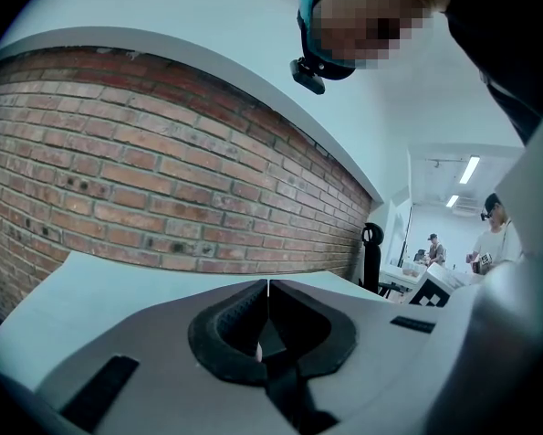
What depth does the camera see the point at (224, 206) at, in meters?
0.45 meters
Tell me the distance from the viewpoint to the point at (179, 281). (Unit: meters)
0.34 meters
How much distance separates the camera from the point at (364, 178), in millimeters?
799 millimeters
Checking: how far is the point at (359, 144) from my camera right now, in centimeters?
66 centimeters
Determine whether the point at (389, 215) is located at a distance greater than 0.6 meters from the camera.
yep
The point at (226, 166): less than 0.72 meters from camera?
yep
